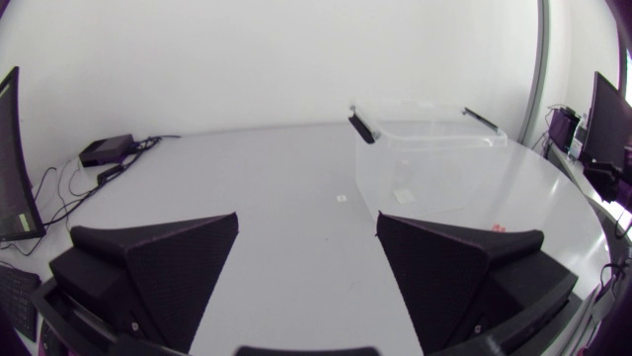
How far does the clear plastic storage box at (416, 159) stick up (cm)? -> I'd say 17.9 centimeters.
